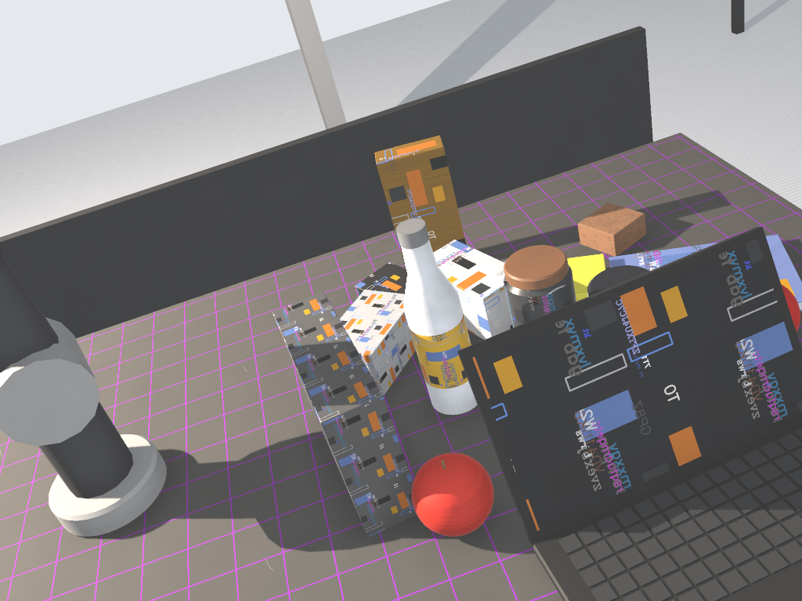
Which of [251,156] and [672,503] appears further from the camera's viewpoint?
[251,156]

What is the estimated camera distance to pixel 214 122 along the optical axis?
4.351 meters

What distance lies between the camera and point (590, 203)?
3.882 feet

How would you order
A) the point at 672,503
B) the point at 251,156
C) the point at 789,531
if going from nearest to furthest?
the point at 789,531
the point at 672,503
the point at 251,156

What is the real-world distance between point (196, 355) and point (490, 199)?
1.695ft

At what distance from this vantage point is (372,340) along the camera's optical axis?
93.3 centimetres

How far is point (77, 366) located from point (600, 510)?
52.0cm

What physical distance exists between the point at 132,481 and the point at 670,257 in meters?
0.698

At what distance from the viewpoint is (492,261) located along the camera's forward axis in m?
0.992

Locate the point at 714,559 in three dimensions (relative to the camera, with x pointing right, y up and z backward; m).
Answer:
(0.260, -0.214, -0.658)

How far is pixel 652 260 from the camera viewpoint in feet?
3.313

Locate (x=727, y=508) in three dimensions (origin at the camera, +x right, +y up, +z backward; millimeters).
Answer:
(286, -182, -693)

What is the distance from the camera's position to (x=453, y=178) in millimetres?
1376

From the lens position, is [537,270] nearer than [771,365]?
No

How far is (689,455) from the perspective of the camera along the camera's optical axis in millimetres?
734

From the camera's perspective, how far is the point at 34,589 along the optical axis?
32.67 inches

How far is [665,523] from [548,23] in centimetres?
406.0
